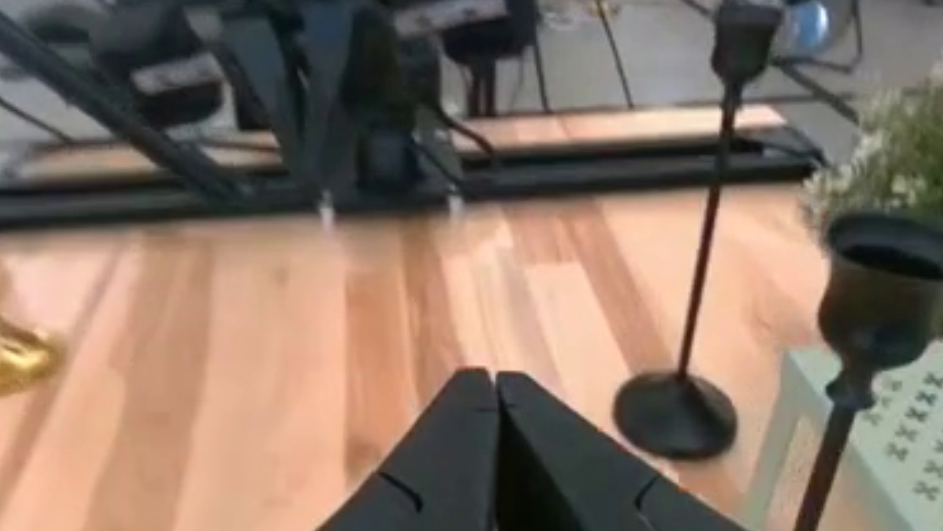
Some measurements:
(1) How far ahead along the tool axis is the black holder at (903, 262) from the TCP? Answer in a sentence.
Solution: Looking down the gripper's axis, the fingertips are behind the black holder at (903, 262) by 77 millimeters.
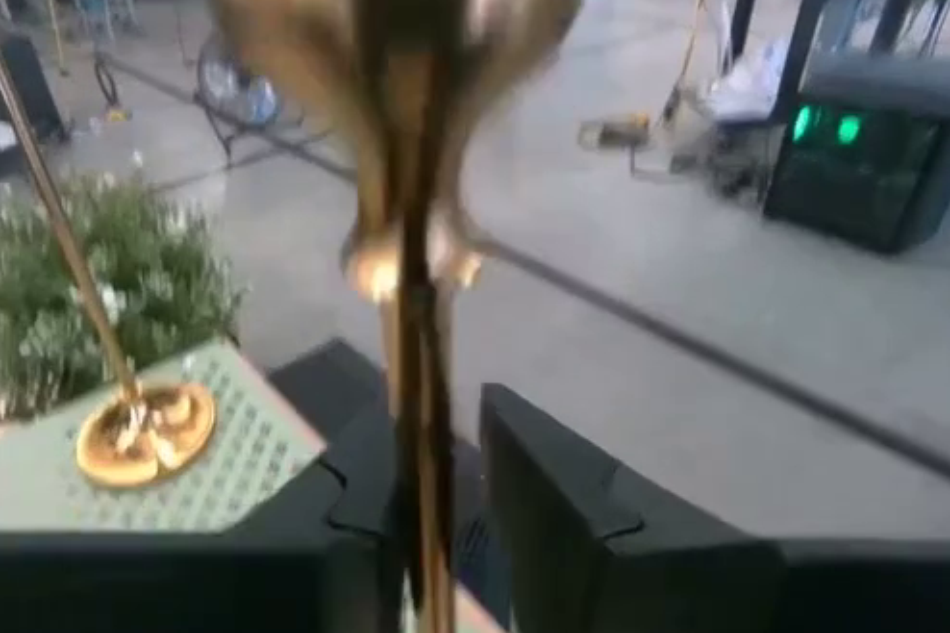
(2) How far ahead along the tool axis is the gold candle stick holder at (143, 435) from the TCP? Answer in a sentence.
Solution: Looking down the gripper's axis, the fingertips are behind the gold candle stick holder at (143, 435) by 156 millimeters.
